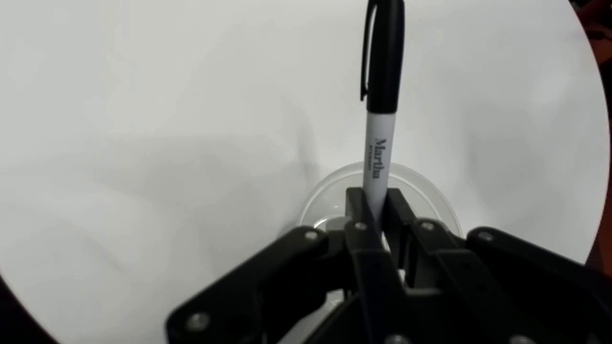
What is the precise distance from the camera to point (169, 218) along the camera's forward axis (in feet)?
0.922

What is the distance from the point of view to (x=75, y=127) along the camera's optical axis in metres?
0.287

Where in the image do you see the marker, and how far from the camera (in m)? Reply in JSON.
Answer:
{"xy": [380, 139], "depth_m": 0.156}

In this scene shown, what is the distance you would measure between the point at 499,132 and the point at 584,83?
0.383 feet

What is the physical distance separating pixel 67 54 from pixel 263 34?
0.169m

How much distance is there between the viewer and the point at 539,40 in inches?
14.45

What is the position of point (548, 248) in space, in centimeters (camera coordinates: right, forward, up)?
(21.6, 31.6, -6.8)

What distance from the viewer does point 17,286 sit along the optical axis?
0.254 m

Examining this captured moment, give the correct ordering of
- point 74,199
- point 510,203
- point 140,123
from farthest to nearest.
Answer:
point 510,203, point 140,123, point 74,199

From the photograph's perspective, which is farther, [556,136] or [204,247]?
[556,136]

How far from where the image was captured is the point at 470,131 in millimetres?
335

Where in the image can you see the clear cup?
(430, 191)

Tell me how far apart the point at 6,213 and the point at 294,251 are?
0.889 ft

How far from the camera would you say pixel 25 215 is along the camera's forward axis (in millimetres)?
266

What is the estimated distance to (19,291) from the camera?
0.833ft

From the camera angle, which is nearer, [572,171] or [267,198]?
[267,198]

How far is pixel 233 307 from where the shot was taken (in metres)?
0.088

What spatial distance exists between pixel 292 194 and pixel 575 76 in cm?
31.9

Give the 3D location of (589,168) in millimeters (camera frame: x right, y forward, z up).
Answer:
(272, 340, 4)
